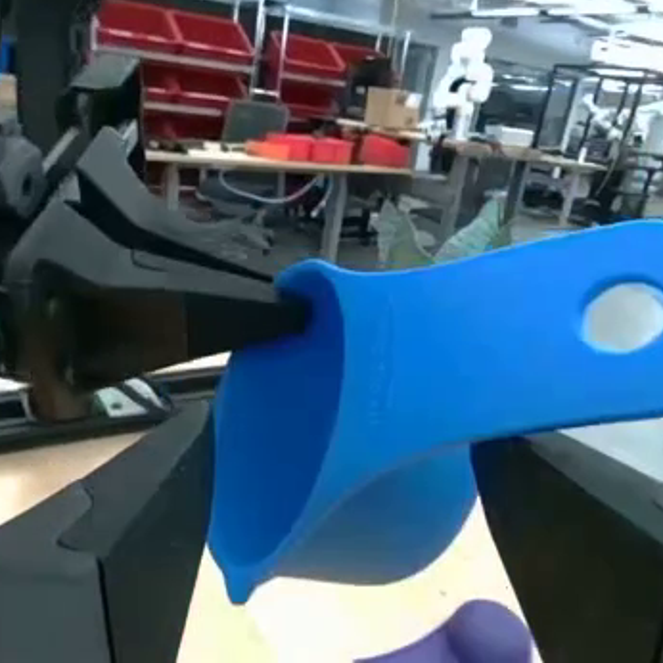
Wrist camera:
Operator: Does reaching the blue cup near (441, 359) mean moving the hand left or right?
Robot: right
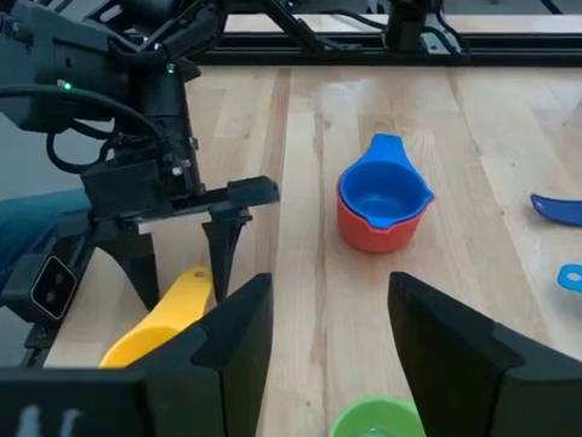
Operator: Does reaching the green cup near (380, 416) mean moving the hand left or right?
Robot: right
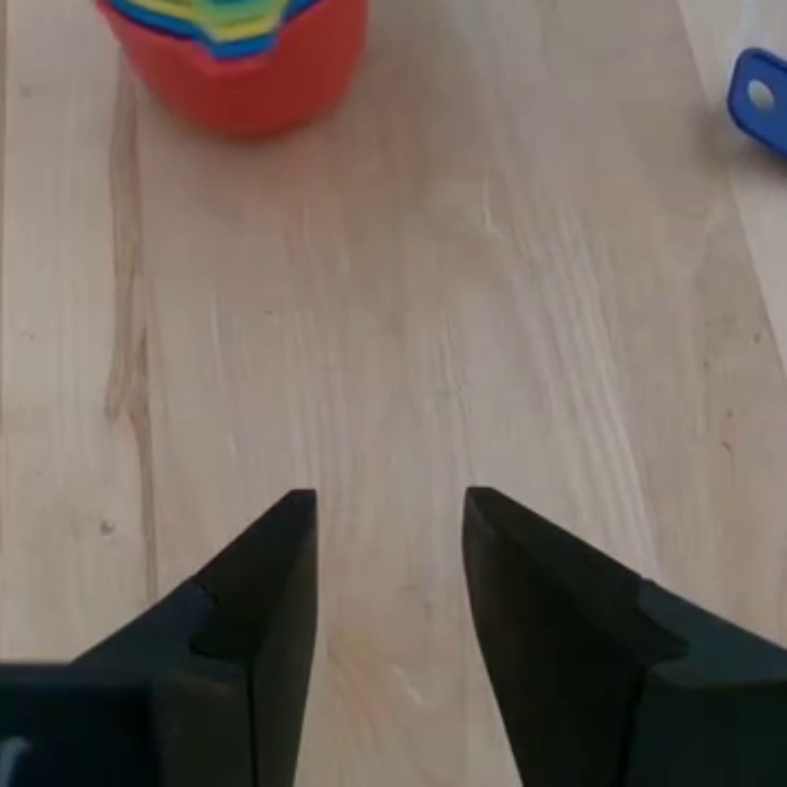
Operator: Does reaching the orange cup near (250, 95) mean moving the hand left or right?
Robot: left
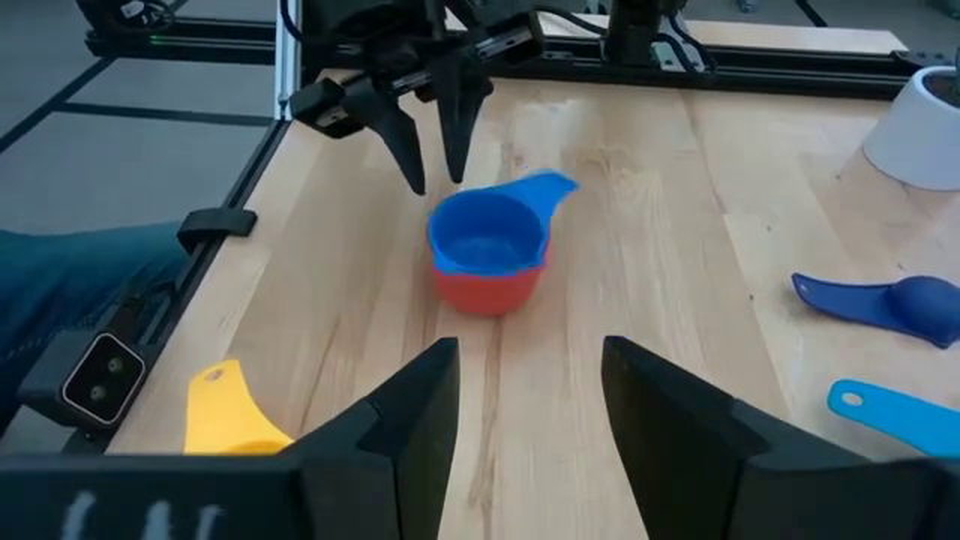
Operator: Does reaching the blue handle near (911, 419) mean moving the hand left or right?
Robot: right
